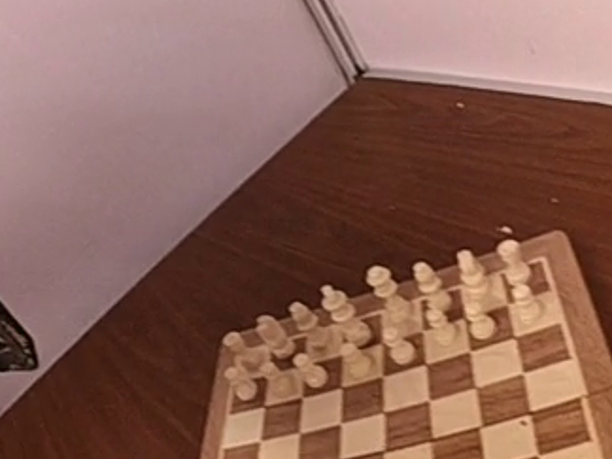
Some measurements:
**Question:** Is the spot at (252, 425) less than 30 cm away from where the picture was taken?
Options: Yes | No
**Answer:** No

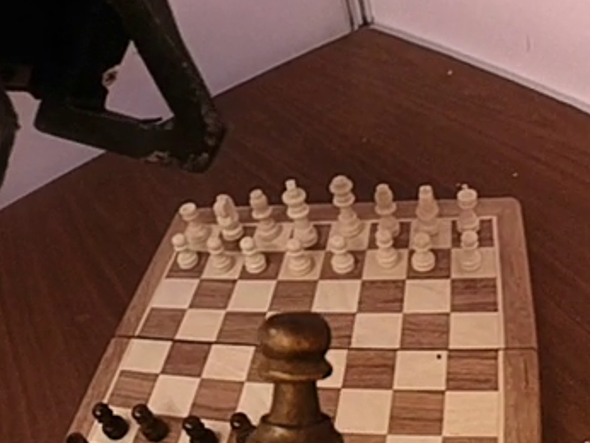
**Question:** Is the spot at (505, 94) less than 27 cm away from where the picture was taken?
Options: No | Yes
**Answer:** No

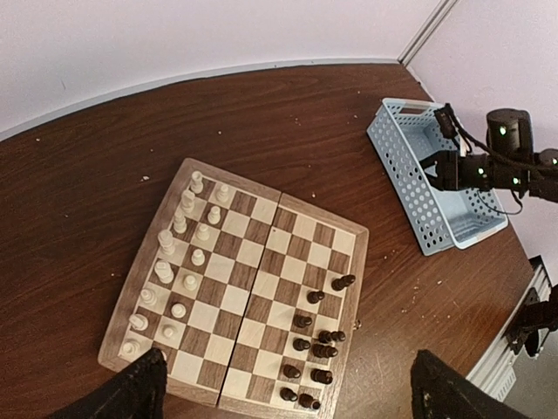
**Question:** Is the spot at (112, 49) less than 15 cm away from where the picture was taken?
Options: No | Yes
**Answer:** No

